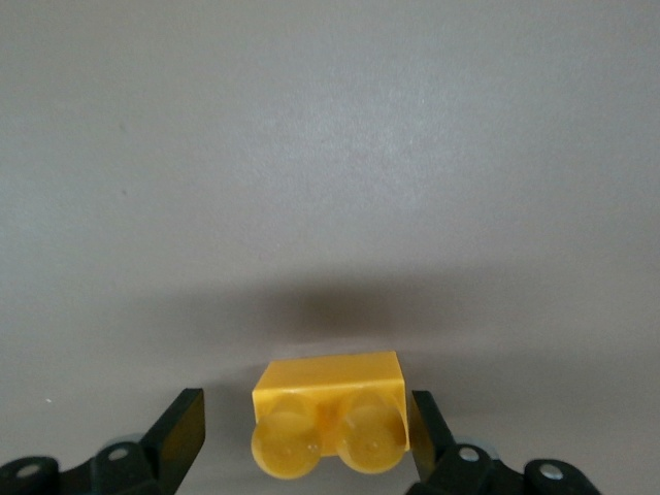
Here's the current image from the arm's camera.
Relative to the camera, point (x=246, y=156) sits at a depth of 19.2 centimetres.
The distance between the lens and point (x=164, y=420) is 12.6 centimetres.
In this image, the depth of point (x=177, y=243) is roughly 19.7 centimetres.
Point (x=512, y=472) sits 10.7 centimetres from the camera.
